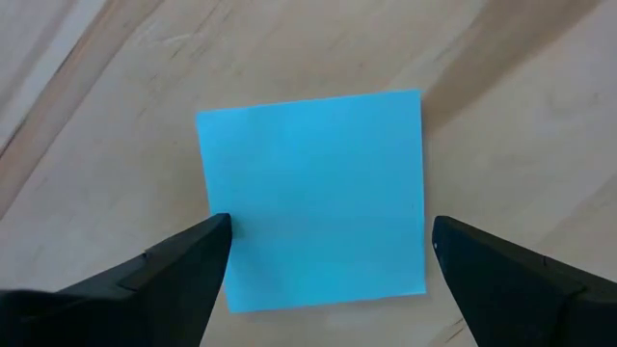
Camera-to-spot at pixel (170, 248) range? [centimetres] 7.6 centimetres
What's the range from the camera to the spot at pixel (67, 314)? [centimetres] 4.2 centimetres
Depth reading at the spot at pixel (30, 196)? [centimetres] 11.5 centimetres
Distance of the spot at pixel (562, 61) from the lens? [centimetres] 10.9 centimetres
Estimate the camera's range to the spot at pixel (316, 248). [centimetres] 11.6 centimetres
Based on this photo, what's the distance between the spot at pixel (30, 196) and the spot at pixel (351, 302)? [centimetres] 12.9 centimetres
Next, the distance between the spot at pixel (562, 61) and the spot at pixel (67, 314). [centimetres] 15.2 centimetres
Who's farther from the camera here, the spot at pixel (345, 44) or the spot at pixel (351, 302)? The spot at pixel (351, 302)
